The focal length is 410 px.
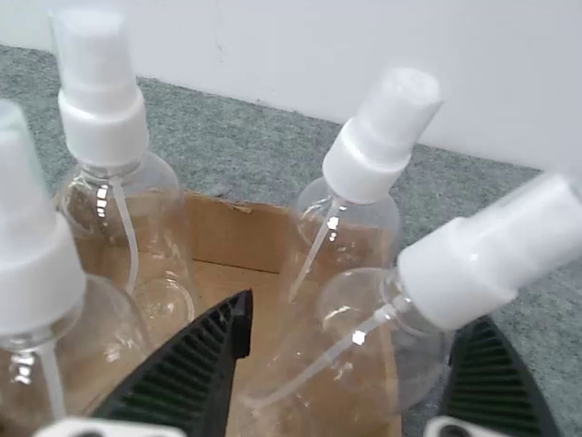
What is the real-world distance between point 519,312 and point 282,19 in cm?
24.7

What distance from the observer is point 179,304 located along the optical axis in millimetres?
210

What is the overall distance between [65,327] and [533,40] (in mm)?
304

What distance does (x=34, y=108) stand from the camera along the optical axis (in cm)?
31.0

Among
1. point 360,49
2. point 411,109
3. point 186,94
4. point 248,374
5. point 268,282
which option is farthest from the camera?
point 186,94

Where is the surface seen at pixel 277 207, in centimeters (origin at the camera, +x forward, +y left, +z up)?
(20.0, 0.7, 0.5)

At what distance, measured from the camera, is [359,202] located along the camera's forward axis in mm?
135

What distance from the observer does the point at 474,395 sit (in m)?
0.085

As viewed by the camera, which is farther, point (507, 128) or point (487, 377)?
point (507, 128)

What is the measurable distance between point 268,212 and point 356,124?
0.279ft

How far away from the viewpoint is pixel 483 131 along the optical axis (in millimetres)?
319

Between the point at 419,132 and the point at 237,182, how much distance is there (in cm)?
17.8

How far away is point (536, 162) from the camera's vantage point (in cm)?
32.6

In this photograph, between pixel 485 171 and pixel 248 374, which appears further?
pixel 485 171

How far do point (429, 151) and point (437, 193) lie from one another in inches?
1.89

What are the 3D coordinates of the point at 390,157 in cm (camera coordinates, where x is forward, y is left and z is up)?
(12.0, -2.9, 1.8)

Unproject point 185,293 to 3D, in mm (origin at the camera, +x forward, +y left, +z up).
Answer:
(214, 54, -39)

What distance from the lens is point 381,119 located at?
0.114m

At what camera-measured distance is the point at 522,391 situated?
82 mm

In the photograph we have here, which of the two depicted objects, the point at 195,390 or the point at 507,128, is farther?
the point at 507,128

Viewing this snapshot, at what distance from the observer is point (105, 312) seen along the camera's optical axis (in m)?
0.109

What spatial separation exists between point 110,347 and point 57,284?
0.030m

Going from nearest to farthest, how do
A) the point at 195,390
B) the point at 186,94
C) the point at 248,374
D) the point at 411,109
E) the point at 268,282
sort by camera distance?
the point at 195,390, the point at 411,109, the point at 248,374, the point at 268,282, the point at 186,94
